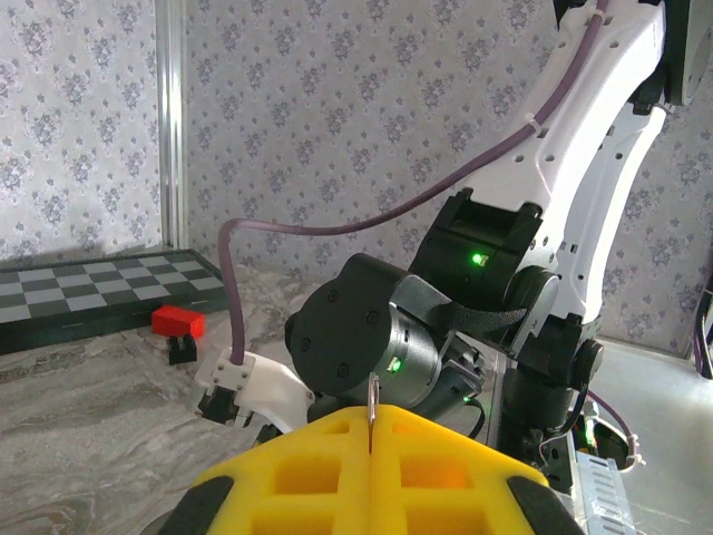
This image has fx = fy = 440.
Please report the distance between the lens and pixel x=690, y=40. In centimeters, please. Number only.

30.3

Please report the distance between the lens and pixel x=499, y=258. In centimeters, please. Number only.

25.4

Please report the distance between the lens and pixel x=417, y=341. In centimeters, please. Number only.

21.0

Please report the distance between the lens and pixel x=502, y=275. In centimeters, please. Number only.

24.9

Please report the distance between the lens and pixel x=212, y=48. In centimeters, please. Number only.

85.7

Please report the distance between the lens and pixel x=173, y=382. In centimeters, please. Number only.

48.5

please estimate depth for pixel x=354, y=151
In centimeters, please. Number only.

81.5

